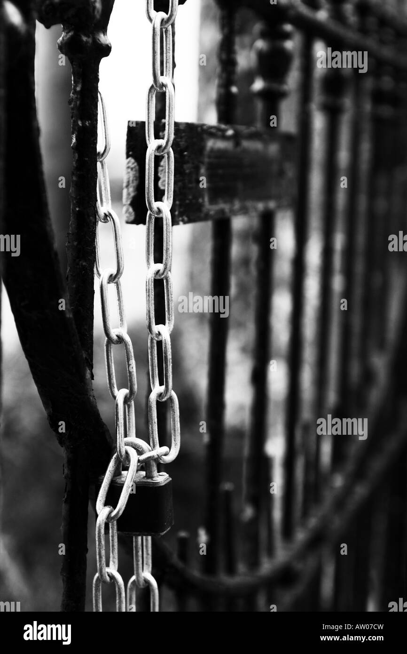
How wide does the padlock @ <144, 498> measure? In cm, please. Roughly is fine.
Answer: 5
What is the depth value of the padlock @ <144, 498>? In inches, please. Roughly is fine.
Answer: 29
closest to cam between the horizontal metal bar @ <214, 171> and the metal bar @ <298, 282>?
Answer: horizontal metal bar
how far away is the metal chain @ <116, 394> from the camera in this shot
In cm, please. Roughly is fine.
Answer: 71
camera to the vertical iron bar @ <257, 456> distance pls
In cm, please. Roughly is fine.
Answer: 116
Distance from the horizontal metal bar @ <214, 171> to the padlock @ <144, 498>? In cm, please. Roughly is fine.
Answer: 32
